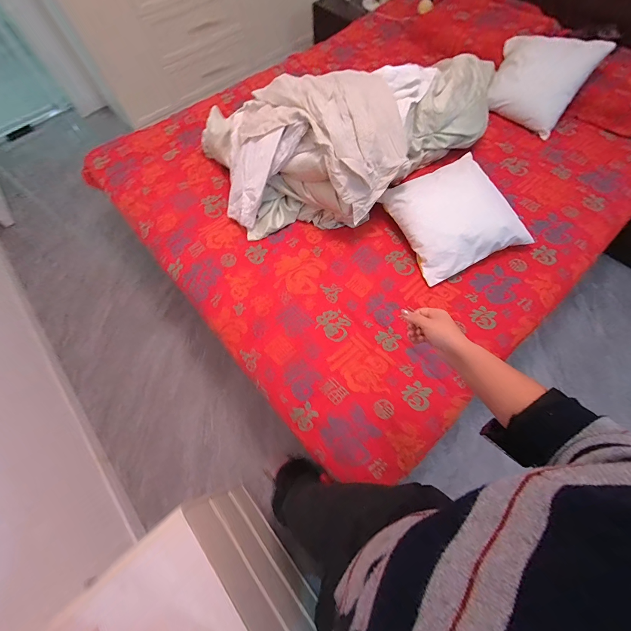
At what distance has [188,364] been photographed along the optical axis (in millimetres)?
1513

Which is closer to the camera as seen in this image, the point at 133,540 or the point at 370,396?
the point at 370,396

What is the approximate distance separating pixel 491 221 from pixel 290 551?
4.702 ft

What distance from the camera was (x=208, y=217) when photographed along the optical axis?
3.884ft

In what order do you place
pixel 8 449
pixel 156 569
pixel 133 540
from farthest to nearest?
1. pixel 133 540
2. pixel 8 449
3. pixel 156 569

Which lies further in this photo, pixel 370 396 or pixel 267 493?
pixel 267 493

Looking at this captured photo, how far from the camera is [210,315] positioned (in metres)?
1.007

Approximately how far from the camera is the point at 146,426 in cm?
137.7

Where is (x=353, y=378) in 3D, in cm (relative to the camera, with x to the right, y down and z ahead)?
(11.5, 18.6, 86.2)

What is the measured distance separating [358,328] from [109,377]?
130.9cm

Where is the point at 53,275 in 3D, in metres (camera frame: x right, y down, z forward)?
(-1.552, -0.238, 1.713)

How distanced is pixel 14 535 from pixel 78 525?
0.214 m

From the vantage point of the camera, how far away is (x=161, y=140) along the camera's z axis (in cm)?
141.1

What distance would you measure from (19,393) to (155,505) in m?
0.741

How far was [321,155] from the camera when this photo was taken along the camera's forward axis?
35.01 inches

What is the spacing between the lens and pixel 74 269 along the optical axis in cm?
174.0

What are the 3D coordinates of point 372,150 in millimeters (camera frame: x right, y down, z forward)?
(184, -529, 927)

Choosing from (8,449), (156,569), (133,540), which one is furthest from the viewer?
(133,540)

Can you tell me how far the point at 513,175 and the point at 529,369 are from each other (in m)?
0.958

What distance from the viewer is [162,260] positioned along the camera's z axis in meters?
1.135

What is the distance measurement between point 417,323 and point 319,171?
66.3 cm

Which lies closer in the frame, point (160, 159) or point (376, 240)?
point (376, 240)

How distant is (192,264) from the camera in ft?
3.511
